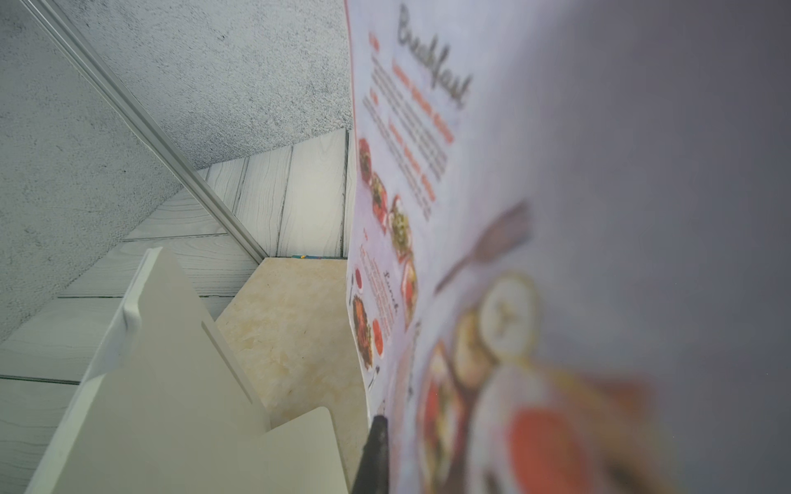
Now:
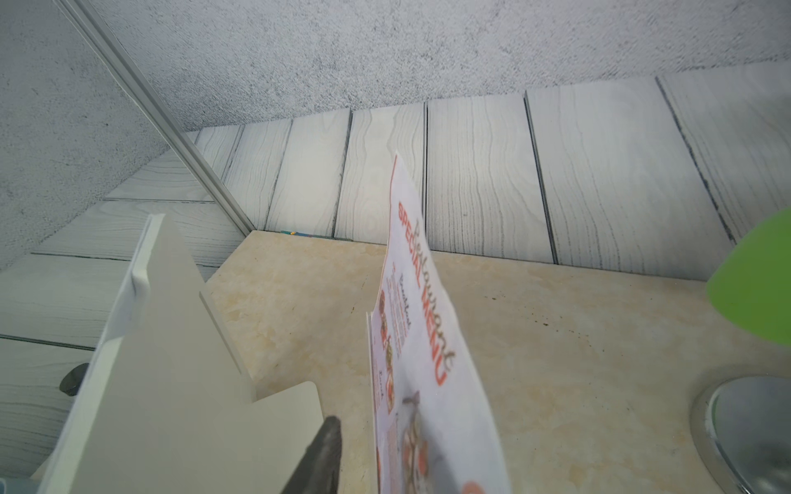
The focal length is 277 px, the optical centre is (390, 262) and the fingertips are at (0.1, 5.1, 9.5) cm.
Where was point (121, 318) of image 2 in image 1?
[108, 353]
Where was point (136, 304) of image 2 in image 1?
[127, 338]
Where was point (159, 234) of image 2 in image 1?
[154, 267]
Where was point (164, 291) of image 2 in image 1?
[159, 322]
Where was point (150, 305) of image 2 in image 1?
[142, 338]
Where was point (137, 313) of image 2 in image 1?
[127, 347]
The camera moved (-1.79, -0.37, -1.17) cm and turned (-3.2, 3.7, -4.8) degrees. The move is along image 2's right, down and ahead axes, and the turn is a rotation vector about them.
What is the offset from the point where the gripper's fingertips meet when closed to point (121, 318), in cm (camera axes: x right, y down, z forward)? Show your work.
In image 1: (108, 353)
Lens distortion: small
With the camera's turn undone = (108, 353) rotated by (3.2, -3.7, 4.8) degrees = (67, 316)
Disparity in x = 67 - 121 = -54 px
Pixels from centre = 67 - 390 = -323 px
Depth = (focal length × move right - pixels from centre × move ahead) / disparity = (277 × (-1.79) - (-323) × (-1.17)) / (-54) = (-495.83 - 377.91) / (-54) = -873.74 / (-54) = 16.2 cm
Right of the camera ≈ -15.8 cm
Down from the camera ≈ 3.0 cm
From the fingertips = (right, down, depth) - fingertips = (-15.8, 3.0, 16.2) - (0.1, 5.1, 9.5) = (-15.9, -2.1, 6.7) cm
Would closing now pinch that exact spot? no
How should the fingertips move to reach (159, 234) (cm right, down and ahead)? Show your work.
In image 1: (154, 267)
Lens distortion: small
With the camera's turn undone = (154, 267) rotated by (3.2, -3.7, 4.8) degrees = (122, 230)
Disparity in x = 122 - 159 = -37 px
Pixels from centre = 122 - 390 = -268 px
Depth = (focal length × move right - pixels from centre × move ahead) / disparity = (277 × (-1.79) - (-268) × (-1.17)) / (-37) = (-495.83 - 313.56) / (-37) = -809.39 / (-37) = 21.9 cm
Right of the camera = (x - centre x) × depth / focal length = (159 - 390) × 21.9 / 277 = -18.3 cm
Down from the camera = (y - centre y) × depth / focal length = (234 - 262) × 21.9 / 277 = -2.2 cm
From the fingertips = (right, down, depth) - fingertips = (-18.3, -2.2, 21.9) - (0.1, 5.1, 9.5) = (-18.4, -7.3, 12.4) cm
Would closing now pinch that exact spot? no
